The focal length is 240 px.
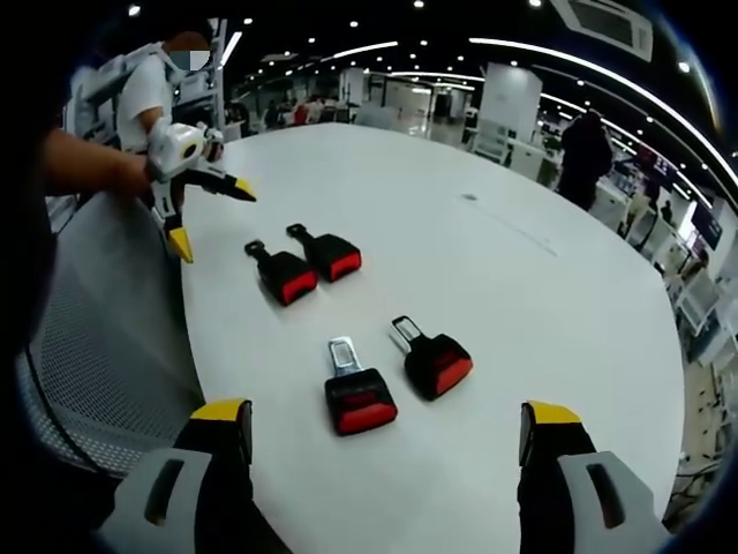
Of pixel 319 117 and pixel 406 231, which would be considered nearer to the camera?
pixel 406 231

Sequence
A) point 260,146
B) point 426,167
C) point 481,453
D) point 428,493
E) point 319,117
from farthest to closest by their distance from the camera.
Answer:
point 319,117
point 260,146
point 426,167
point 481,453
point 428,493

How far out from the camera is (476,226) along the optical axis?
0.437 meters

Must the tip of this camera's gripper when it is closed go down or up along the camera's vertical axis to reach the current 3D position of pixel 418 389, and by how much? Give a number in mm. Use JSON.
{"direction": "down", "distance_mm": 32}

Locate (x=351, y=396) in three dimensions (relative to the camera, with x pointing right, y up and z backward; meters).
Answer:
(-0.020, -0.085, -0.177)

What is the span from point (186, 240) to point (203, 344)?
13.3 centimetres

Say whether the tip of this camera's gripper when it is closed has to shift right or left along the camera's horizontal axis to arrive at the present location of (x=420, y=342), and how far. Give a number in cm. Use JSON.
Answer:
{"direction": "right", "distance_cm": 3.7}

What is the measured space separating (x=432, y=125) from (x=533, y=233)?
5082mm

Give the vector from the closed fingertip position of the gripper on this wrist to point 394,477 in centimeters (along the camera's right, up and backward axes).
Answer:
(1.0, -8.9, -2.7)

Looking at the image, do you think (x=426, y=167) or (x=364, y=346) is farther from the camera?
(x=426, y=167)

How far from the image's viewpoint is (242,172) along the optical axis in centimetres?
63.5

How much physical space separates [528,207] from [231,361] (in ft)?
2.424

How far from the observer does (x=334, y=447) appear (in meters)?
0.168

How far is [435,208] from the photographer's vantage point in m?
0.476

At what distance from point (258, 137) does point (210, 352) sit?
4.699 feet

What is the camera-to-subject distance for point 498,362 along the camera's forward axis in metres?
0.233

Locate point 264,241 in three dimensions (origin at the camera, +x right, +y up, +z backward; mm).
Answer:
(-180, 73, -360)

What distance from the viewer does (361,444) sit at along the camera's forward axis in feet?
0.561

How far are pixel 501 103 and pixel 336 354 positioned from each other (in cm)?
455.0

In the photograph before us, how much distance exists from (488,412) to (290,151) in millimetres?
1001

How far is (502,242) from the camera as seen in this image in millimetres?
406

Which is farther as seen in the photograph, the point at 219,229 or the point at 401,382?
the point at 219,229

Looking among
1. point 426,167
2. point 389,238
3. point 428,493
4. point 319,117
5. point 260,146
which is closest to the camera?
point 428,493

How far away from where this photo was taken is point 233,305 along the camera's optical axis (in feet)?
0.869

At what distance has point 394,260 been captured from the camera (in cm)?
34.2

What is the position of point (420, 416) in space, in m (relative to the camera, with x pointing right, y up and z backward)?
(0.038, -0.113, -0.192)

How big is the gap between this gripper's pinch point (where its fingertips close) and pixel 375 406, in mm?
58
